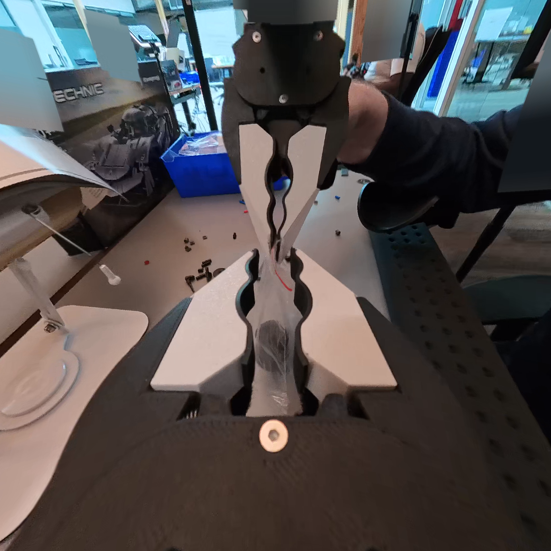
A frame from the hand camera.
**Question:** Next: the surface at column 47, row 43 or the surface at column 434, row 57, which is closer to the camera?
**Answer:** the surface at column 434, row 57

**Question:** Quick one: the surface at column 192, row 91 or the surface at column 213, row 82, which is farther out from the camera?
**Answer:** the surface at column 213, row 82

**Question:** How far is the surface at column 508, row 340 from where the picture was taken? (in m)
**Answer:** 0.5 m

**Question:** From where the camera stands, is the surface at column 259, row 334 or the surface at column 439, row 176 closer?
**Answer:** the surface at column 259, row 334

